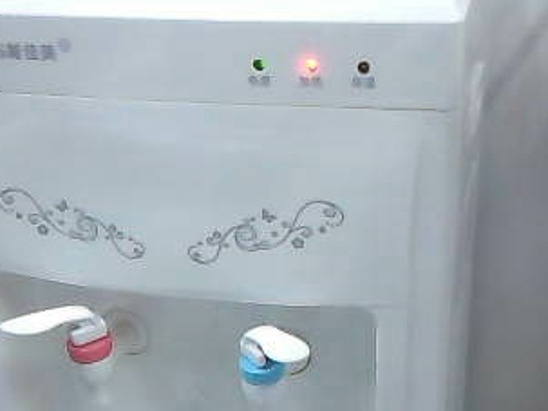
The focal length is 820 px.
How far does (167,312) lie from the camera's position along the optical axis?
19.73 inches

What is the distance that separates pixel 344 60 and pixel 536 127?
342mm

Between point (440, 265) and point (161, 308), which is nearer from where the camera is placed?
point (440, 265)

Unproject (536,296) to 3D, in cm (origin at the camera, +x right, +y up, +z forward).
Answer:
(23.2, -8.0, 71.7)

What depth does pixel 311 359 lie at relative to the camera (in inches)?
18.62

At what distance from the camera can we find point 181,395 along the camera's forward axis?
1.722 ft

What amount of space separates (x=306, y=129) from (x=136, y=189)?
0.316ft

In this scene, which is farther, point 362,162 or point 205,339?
point 205,339

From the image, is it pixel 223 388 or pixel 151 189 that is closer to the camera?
pixel 151 189

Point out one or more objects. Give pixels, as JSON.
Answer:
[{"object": "cold water outlet", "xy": [272, 353]}]

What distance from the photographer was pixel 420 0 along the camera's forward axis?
36.1 cm

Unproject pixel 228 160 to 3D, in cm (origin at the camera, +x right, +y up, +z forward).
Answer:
(-2.2, 2.2, 40.0)

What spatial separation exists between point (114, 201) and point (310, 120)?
11.5 cm

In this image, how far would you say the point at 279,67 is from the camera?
376 millimetres

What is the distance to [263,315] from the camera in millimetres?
437

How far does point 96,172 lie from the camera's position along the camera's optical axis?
424mm

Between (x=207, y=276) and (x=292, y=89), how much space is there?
112mm

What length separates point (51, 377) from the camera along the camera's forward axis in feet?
1.760
